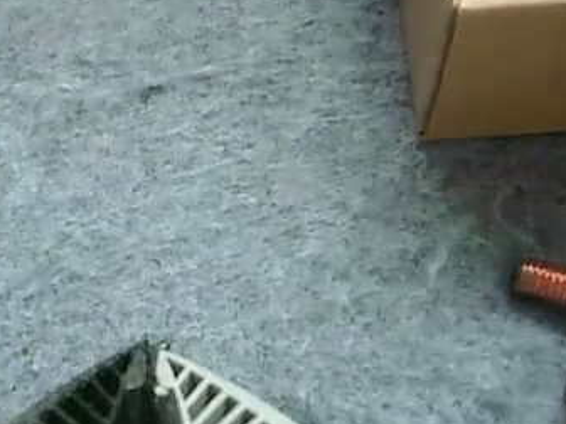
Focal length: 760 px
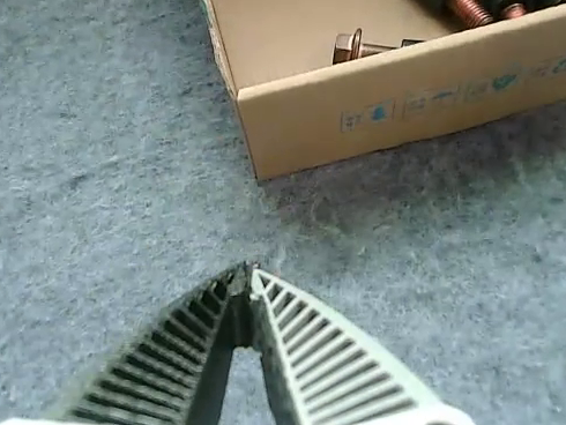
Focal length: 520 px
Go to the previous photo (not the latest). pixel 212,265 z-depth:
18.8 centimetres
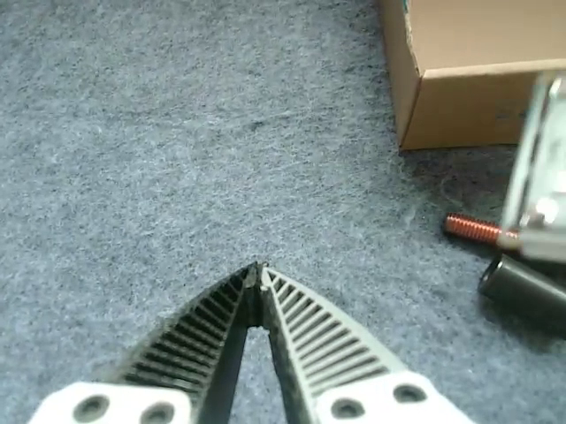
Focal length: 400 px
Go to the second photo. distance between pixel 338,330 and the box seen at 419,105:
10.1 centimetres
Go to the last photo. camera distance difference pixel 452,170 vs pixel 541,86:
4.1 centimetres
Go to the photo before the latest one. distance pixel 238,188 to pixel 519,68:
10.7 centimetres
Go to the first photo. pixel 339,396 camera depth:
17.2 centimetres
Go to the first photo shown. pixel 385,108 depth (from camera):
20.6 centimetres
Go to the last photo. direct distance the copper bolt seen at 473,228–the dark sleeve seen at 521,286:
2.9 centimetres
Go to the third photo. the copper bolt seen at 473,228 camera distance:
16.4 centimetres
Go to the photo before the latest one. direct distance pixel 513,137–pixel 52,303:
18.0 centimetres
